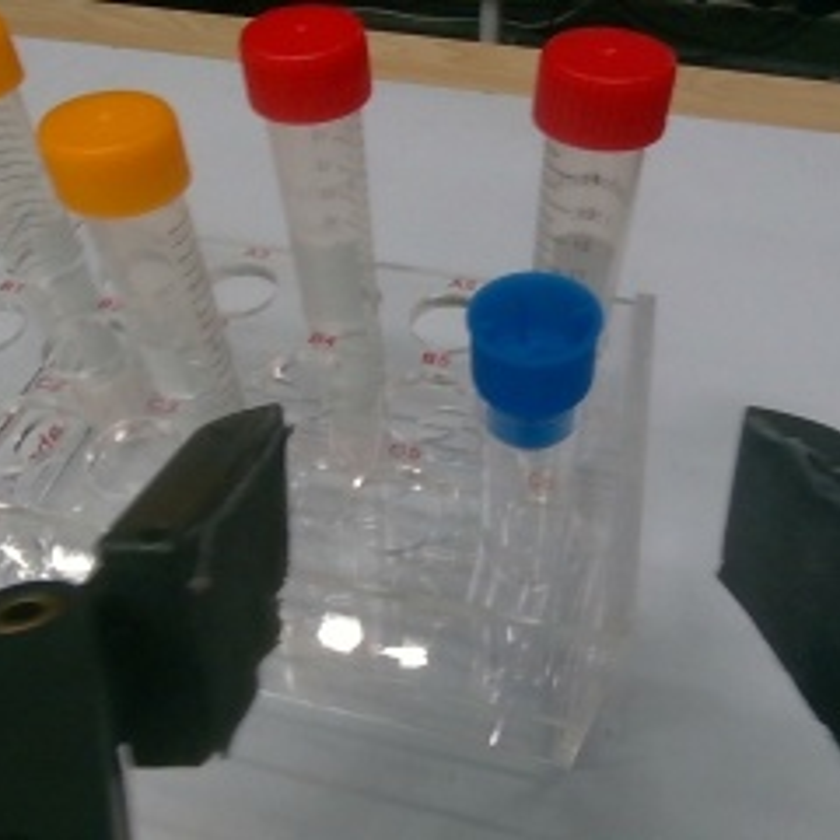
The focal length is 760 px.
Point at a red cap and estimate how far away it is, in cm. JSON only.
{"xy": [607, 68], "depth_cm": 11.1}
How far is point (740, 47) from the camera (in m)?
1.751
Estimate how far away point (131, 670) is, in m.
0.069
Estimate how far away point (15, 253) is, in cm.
16.6
